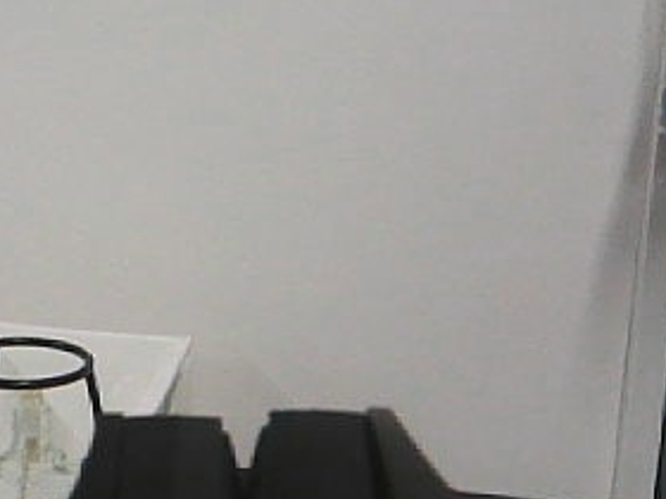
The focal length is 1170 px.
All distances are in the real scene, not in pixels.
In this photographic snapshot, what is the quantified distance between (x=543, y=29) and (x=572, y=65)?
30 millimetres

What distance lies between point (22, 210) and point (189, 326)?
0.14m

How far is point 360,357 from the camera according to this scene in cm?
82.2

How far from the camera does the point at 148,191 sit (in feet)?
2.65

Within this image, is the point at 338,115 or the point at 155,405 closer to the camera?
the point at 155,405

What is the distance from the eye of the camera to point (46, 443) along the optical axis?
0.66 metres

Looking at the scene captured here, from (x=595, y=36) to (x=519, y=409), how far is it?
25.5cm

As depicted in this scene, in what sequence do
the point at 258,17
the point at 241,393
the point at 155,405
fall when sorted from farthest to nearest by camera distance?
the point at 241,393
the point at 258,17
the point at 155,405

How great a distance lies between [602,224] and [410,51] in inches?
6.71

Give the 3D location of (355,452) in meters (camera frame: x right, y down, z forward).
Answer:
(0.002, 0.019, 0.109)

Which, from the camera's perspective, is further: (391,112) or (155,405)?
(391,112)

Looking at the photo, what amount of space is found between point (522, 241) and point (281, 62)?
0.655 feet

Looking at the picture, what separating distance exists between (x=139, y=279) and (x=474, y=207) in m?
0.24

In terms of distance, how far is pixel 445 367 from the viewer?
2.689 feet

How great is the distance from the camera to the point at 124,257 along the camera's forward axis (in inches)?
32.16

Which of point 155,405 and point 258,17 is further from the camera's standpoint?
point 258,17

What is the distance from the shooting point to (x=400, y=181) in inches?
31.32

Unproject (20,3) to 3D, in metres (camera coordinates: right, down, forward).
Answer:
(-0.214, -0.168, 0.785)

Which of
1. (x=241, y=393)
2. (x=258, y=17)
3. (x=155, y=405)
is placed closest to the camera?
(x=155, y=405)

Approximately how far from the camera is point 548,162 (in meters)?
0.79

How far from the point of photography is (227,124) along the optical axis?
794 mm

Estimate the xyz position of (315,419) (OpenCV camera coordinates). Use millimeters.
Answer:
(-2, 16, 115)

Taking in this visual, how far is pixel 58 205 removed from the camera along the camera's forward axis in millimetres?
812
